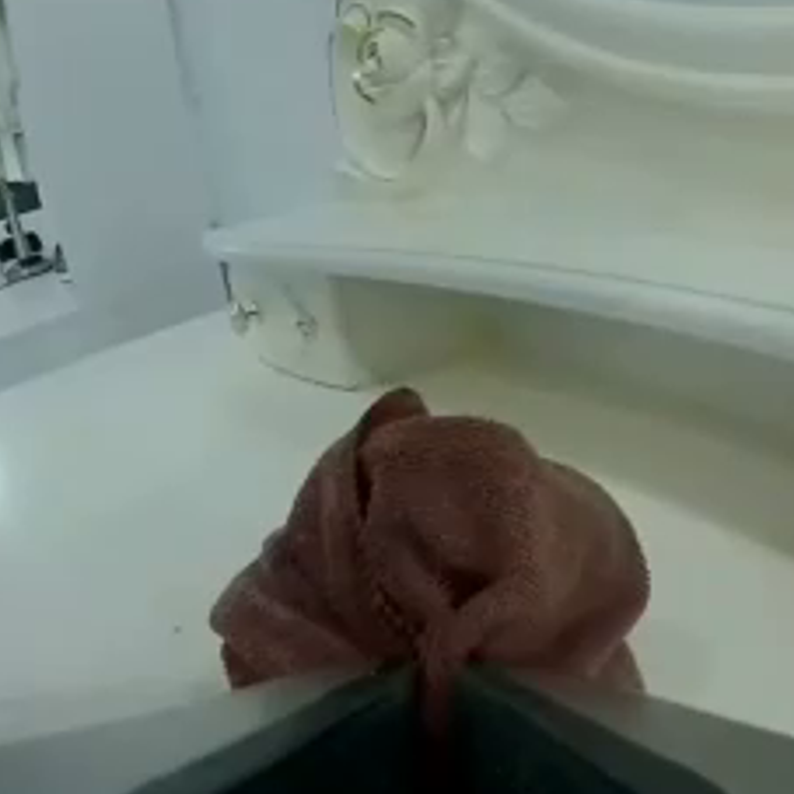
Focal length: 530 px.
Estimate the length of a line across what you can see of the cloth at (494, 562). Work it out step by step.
Physical span ≈ 8.6 cm
Edge pixels: (273, 531), (647, 585)
Span in the image = √((647 - 273)² + (585 - 531)²) = 378 px
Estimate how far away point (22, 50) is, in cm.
58.6
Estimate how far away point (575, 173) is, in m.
0.253
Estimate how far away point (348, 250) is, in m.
0.233
